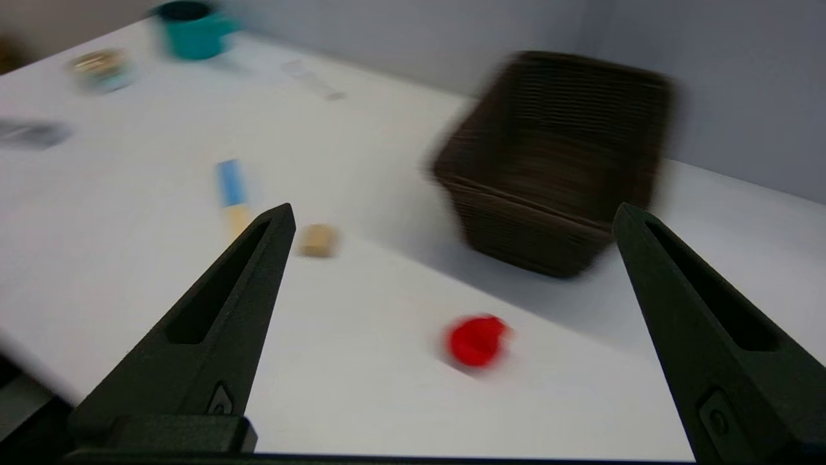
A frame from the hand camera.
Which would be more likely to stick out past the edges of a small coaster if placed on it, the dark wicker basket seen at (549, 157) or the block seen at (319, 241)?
the dark wicker basket

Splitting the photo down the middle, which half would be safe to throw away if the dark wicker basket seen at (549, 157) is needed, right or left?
left

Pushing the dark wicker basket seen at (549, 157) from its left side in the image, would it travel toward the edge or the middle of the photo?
the edge

